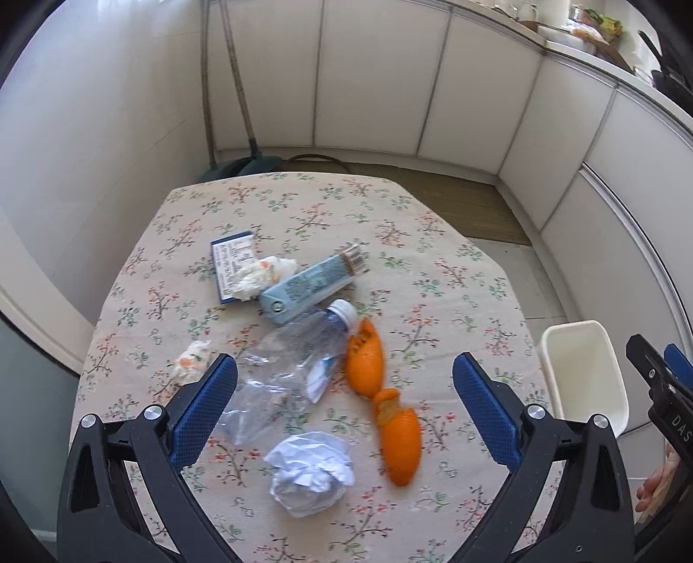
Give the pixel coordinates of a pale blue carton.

(310,288)

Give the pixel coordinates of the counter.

(433,269)

